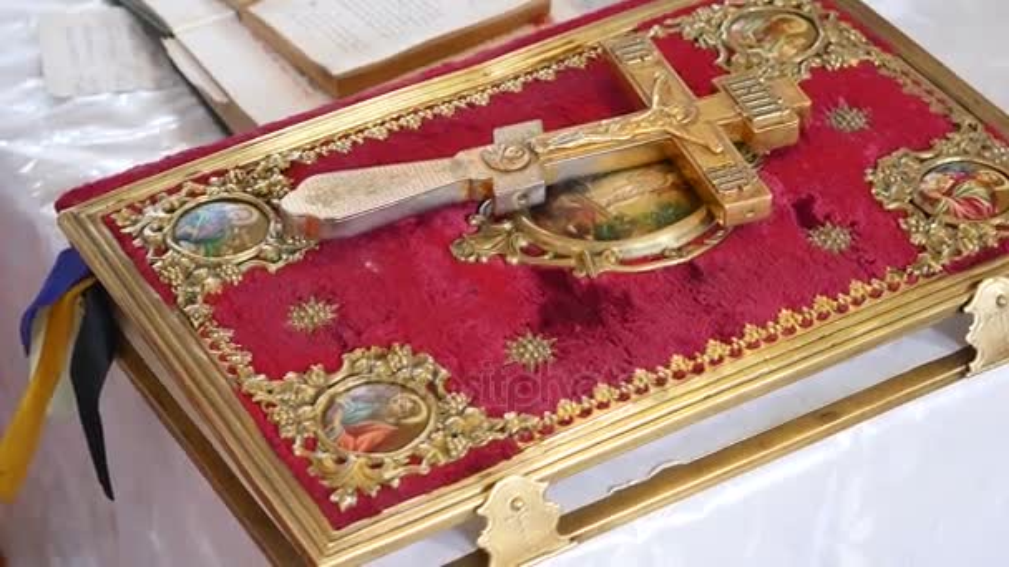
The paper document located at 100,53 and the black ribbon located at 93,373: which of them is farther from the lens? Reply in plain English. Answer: Of the pair the paper document located at 100,53 and the black ribbon located at 93,373, the one farther out is the paper document.
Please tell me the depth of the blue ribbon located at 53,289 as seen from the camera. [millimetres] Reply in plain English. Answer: The blue ribbon located at 53,289 has a depth from the camera of 1104 millimetres.
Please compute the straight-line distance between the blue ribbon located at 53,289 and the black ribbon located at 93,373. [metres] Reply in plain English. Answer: distance from the blue ribbon located at 53,289 to the black ribbon located at 93,373 is roughly 0.045 metres
